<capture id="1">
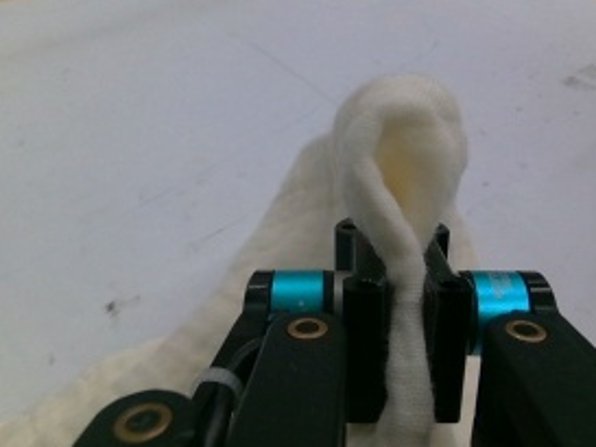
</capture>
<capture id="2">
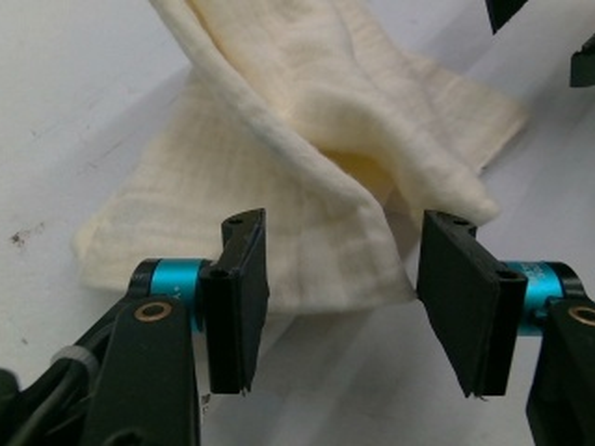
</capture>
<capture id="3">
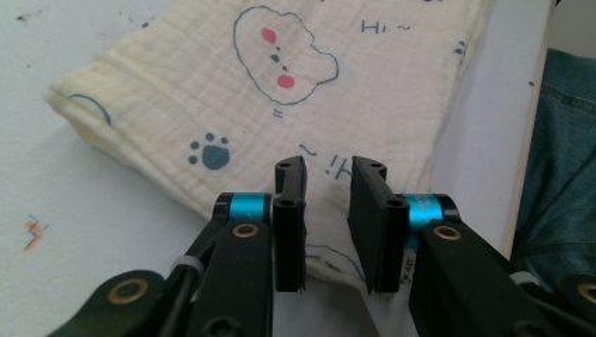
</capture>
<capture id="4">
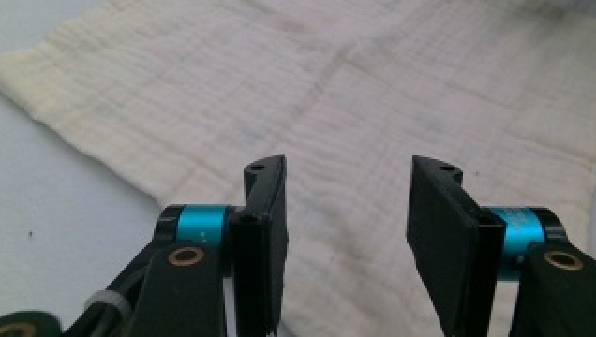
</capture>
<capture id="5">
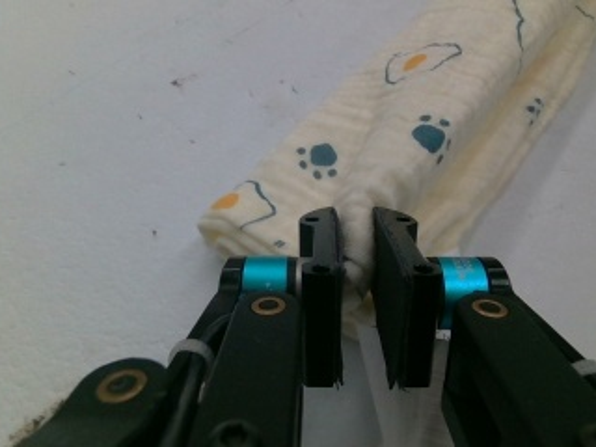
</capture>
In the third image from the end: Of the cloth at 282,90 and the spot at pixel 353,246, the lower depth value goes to the spot at pixel 353,246.
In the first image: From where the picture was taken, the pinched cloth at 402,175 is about 10.2cm away.
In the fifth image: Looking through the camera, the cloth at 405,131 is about 13.3cm away.
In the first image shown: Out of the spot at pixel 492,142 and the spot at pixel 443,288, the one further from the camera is the spot at pixel 492,142.
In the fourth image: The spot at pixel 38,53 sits 23.3cm from the camera.
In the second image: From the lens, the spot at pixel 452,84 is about 20.2cm away.
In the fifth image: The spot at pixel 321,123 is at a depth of 16.1cm.
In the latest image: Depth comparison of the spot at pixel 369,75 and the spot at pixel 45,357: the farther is the spot at pixel 369,75.
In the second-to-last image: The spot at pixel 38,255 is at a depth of 15.3cm.
